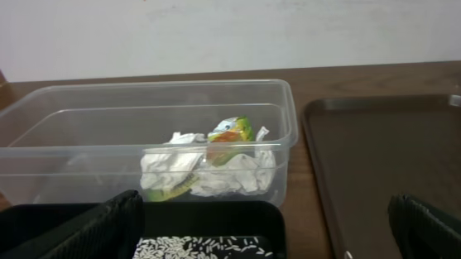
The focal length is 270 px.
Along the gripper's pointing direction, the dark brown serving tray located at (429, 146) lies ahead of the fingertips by 237 mm.
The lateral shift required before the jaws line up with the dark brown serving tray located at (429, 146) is 222 mm right.
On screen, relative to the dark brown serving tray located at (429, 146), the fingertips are lower.
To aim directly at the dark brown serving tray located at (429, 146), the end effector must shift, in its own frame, down.
